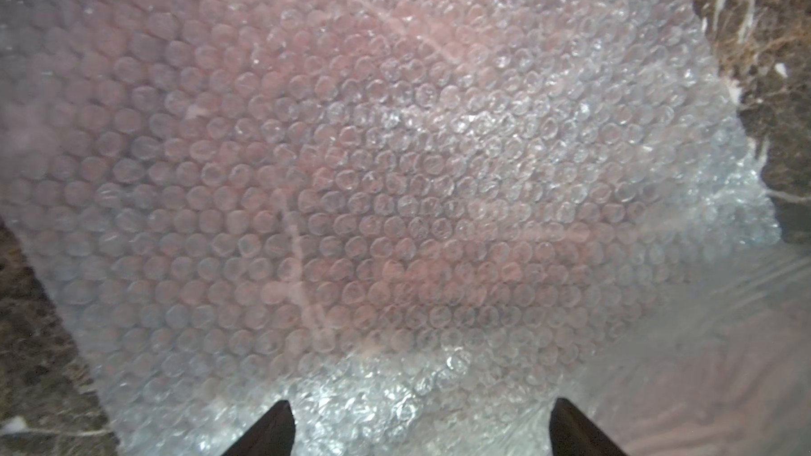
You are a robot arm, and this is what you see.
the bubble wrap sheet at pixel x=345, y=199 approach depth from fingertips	0.065 m.
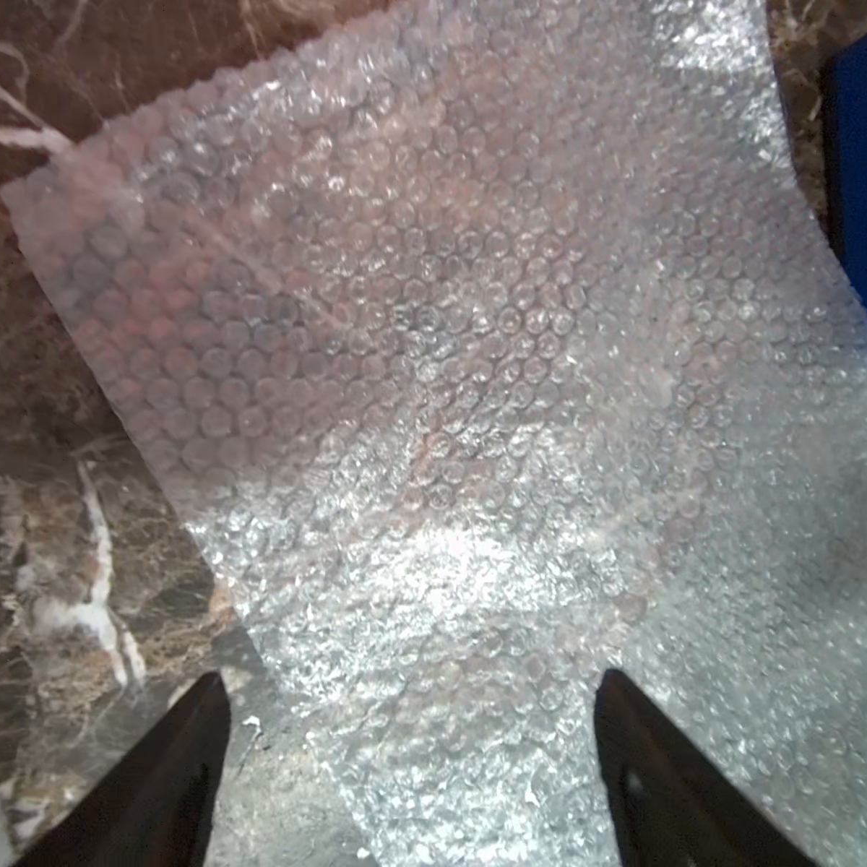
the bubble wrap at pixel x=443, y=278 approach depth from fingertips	0.126 m.
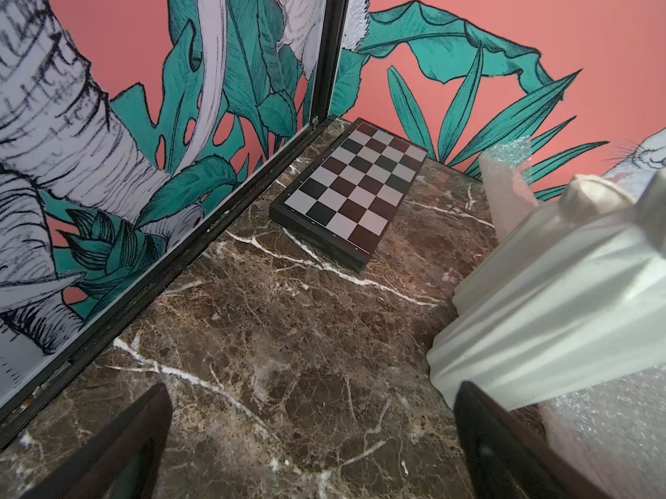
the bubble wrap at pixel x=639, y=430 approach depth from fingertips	0.119 m.
